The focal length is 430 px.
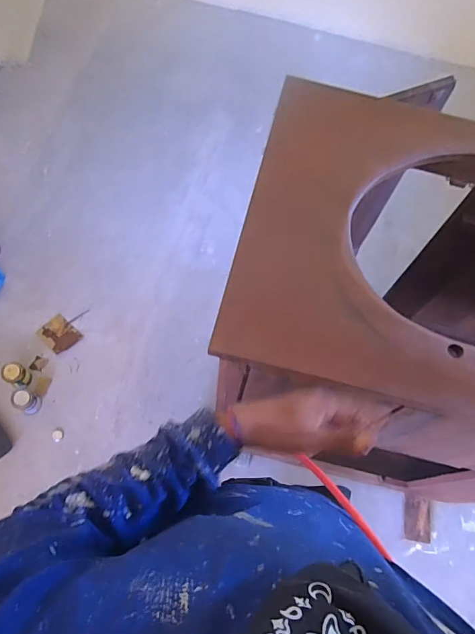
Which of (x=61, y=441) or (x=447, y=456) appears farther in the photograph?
(x=61, y=441)

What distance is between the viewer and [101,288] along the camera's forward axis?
180.1cm

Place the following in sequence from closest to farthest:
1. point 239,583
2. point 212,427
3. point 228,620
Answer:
point 228,620, point 239,583, point 212,427

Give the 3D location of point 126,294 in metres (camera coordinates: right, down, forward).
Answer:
(-0.460, -0.074, 1.781)

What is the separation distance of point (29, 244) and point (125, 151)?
2.268 ft

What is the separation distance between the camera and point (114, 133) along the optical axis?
233.2 centimetres

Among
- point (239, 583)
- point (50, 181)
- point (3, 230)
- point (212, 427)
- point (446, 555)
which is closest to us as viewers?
point (239, 583)

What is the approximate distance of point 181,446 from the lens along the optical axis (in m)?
0.37

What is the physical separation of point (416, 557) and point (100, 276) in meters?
1.64

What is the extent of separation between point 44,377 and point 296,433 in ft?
4.78

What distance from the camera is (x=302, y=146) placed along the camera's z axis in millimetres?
849

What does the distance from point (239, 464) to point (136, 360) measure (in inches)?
22.27

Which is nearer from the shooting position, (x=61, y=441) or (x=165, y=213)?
(x=61, y=441)

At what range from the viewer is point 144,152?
2229 mm

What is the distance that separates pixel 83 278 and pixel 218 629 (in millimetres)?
1798

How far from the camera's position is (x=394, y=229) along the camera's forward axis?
206.2cm

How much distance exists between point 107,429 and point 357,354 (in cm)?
116.2

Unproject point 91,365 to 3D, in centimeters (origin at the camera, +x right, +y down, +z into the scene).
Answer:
(-57.6, 20.1, 163.9)

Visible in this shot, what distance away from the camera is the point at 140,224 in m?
1.95

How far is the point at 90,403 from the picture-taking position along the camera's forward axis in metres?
1.56

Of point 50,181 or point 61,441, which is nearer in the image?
point 61,441

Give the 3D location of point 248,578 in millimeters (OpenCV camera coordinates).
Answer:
(6, 140, 206)

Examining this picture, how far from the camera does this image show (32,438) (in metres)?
1.50
